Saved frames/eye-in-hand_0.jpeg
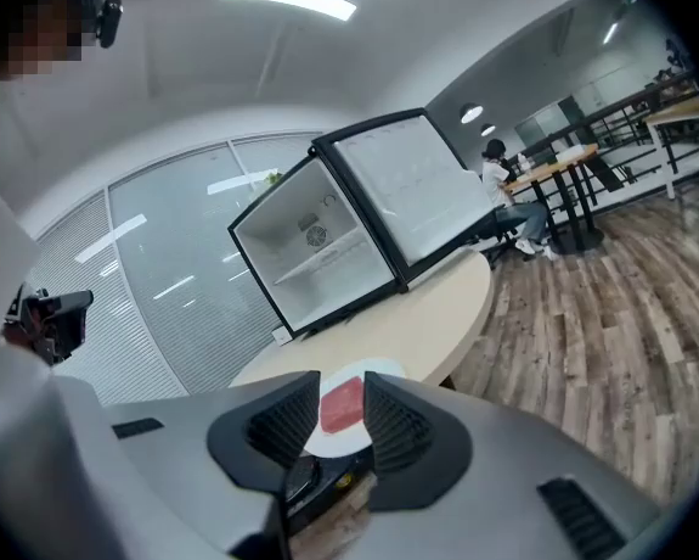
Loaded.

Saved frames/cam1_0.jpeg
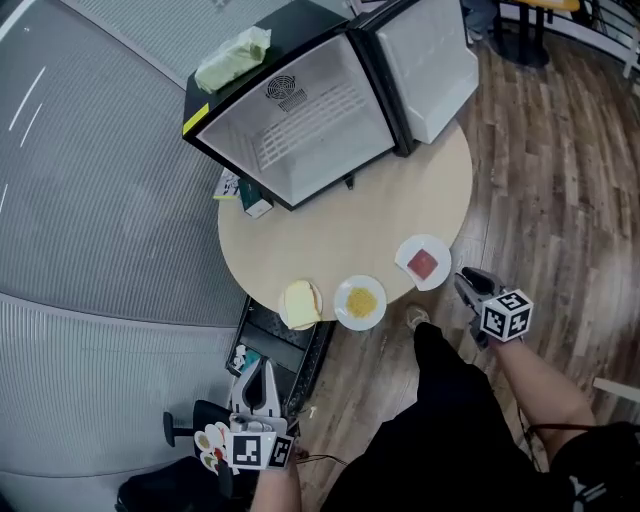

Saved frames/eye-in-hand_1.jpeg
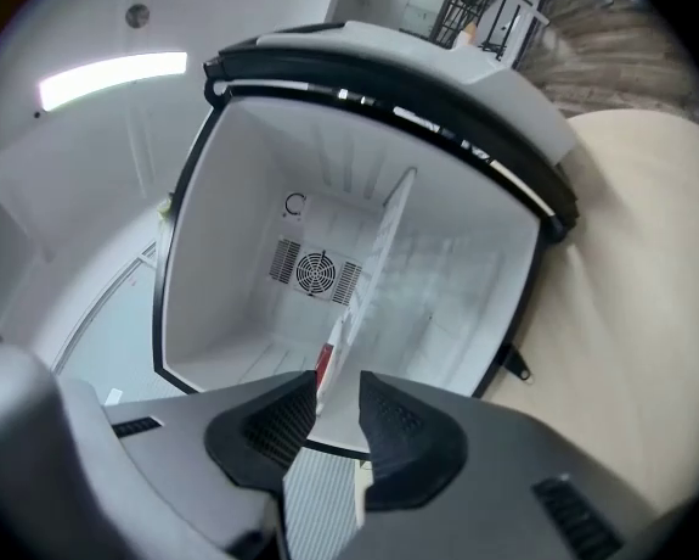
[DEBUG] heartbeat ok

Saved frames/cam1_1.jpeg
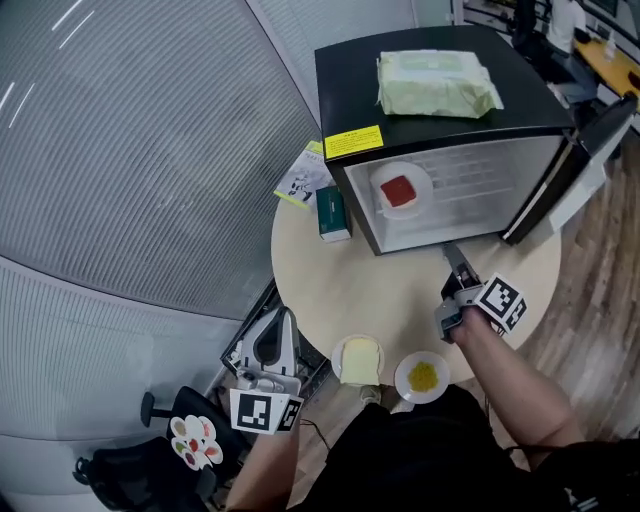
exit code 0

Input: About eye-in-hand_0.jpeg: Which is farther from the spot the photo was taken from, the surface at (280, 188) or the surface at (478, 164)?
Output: the surface at (478, 164)
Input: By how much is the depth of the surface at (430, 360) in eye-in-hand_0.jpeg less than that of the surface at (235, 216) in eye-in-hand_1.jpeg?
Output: 4.0 cm
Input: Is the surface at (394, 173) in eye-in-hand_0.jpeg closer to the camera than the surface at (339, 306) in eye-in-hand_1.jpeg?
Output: no
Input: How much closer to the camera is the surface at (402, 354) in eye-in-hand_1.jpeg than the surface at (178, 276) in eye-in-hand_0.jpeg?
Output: 51.4 cm
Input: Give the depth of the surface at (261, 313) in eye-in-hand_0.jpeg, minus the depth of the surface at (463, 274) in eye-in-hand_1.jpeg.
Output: 84.0 cm
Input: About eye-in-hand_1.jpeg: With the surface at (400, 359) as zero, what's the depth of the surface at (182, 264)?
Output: -21.0 cm
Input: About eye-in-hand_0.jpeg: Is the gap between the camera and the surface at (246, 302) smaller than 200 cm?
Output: yes
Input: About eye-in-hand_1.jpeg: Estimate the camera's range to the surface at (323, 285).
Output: 37.7 cm
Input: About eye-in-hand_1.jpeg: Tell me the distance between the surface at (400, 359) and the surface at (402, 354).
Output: 1.3 cm
